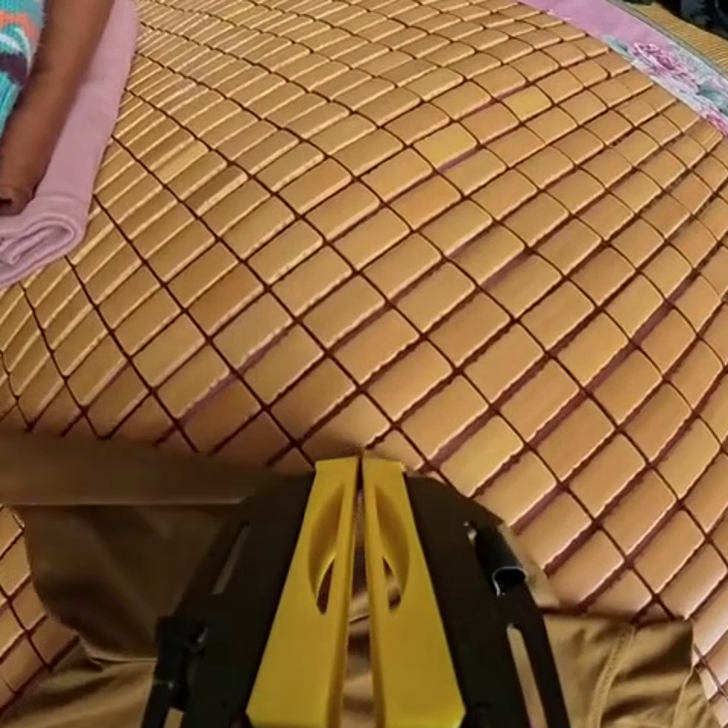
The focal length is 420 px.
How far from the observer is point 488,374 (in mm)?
271

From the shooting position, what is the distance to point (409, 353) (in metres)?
0.281

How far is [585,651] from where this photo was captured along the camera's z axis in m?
0.194

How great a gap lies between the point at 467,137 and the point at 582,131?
4.67 inches

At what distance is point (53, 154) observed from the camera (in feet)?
1.033

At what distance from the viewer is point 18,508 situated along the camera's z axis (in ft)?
0.827

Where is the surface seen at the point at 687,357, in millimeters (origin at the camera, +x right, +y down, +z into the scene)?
(236, -16, 263)

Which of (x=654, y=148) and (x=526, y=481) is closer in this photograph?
(x=526, y=481)

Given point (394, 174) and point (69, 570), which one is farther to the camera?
point (394, 174)

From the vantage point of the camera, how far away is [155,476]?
25.1 cm

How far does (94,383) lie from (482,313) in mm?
289

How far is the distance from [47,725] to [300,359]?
0.362m

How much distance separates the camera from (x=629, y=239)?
303mm

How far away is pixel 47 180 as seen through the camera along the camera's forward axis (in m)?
0.306

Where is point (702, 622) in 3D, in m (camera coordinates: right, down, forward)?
(0.233, 0.157, 0.195)

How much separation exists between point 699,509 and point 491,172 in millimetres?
295

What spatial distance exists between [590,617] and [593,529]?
56 millimetres

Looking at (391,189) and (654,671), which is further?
(391,189)

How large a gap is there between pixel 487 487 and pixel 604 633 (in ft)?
0.389

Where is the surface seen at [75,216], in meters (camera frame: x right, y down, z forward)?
(-0.243, -0.139, 0.312)

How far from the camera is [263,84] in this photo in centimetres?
39.4
